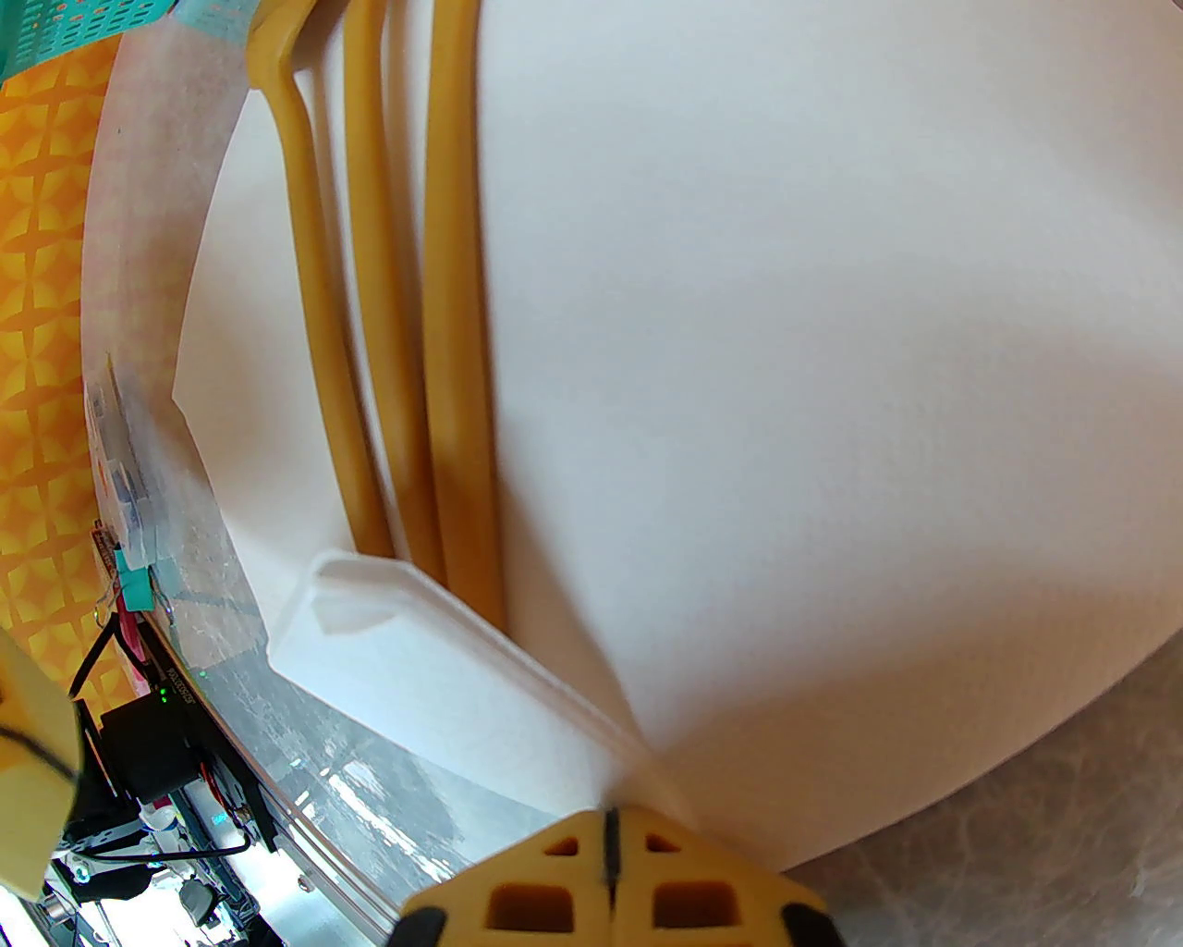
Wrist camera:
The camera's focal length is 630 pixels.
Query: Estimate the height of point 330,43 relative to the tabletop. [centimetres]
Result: 0.0
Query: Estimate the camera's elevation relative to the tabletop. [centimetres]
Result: 6.2
